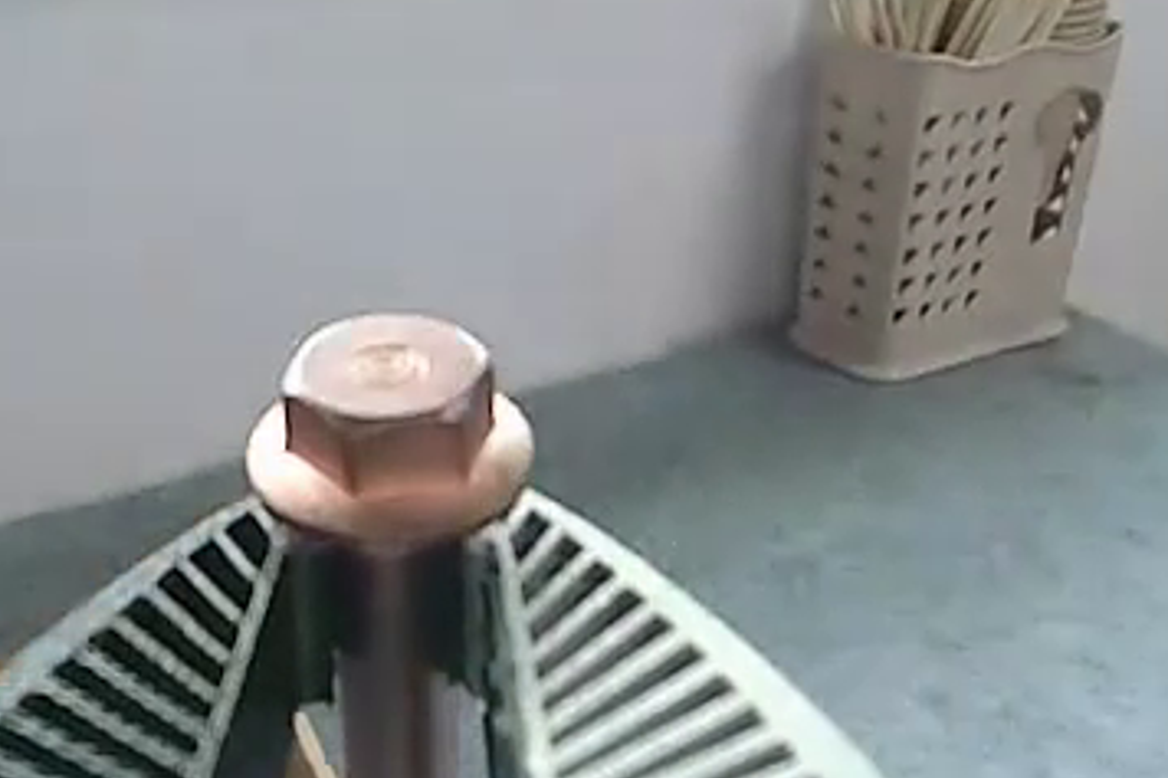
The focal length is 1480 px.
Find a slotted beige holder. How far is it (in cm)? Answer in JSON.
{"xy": [953, 162], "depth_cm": 65.0}
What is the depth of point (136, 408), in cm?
58.1
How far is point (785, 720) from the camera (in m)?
0.095
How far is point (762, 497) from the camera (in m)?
0.603
